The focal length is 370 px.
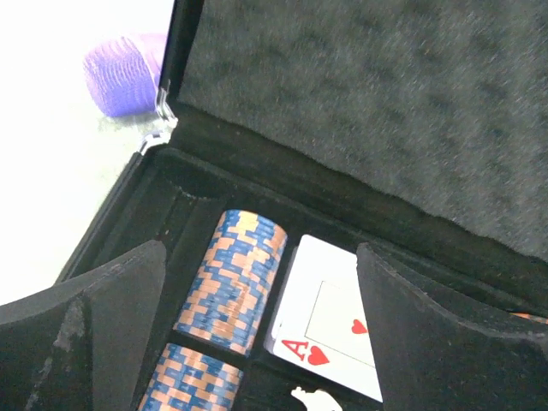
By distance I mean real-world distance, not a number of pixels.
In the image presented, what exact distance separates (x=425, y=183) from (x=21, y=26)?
28.7cm

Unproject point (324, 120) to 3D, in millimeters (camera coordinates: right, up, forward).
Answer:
(28, 47, 207)

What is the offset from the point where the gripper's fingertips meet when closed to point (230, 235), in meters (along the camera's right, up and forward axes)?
(-0.016, 0.003, 0.042)

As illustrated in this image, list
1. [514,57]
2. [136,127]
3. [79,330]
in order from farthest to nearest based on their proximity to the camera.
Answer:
[136,127]
[514,57]
[79,330]

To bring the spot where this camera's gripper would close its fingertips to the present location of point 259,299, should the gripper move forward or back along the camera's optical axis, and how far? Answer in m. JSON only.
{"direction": "forward", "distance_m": 0.035}

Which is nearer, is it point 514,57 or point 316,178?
point 514,57

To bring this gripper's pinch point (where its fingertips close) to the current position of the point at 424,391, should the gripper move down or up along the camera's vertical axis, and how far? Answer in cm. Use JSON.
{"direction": "down", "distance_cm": 2.4}

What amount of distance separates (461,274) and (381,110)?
11.1 cm

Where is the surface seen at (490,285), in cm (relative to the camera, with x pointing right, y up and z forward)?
(13.4, -4.9, 22.9)

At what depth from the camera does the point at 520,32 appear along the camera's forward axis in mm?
162

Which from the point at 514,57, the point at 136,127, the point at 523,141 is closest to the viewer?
the point at 514,57

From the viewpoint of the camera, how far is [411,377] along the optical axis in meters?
0.09

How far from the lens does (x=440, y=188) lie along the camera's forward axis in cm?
22.1

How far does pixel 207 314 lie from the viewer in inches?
6.78

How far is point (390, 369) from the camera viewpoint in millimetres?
107

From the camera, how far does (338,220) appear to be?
0.22m

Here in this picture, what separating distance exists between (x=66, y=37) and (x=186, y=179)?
5.74 inches

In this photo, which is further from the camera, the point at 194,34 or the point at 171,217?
the point at 171,217

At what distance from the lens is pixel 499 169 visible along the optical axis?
0.21 meters

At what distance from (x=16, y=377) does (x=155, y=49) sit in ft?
0.65

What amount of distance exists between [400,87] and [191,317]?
0.499ft

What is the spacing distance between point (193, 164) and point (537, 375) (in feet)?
0.58

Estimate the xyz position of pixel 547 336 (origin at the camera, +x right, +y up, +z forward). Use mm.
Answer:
(34, -16, 46)

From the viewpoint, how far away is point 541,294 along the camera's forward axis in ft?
0.77

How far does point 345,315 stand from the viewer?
21.0cm

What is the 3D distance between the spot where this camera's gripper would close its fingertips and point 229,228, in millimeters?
49

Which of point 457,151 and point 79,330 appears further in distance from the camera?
point 457,151
